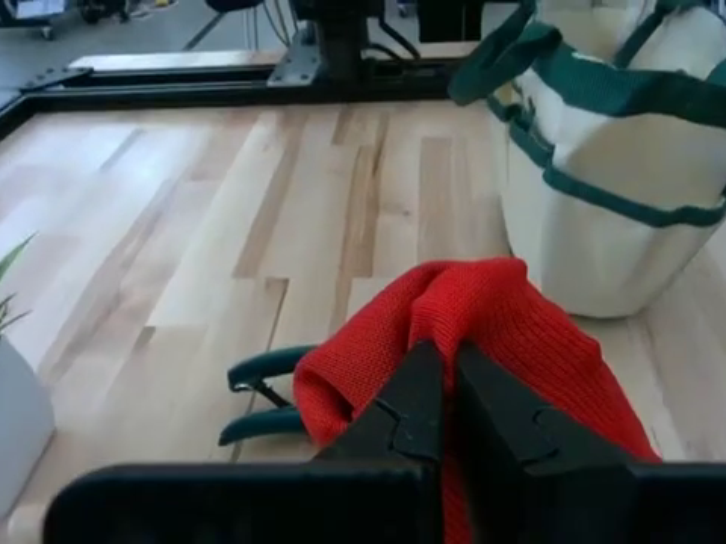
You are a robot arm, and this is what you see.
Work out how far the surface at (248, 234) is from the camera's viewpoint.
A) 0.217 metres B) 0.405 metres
B)
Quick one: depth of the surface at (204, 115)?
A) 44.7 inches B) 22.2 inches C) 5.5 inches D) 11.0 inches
B)
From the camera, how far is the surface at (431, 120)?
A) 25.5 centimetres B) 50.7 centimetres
B)
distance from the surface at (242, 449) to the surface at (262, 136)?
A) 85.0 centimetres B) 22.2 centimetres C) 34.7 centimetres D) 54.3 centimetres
C)
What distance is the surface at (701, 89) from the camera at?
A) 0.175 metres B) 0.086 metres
A)
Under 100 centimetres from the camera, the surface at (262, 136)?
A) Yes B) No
A)
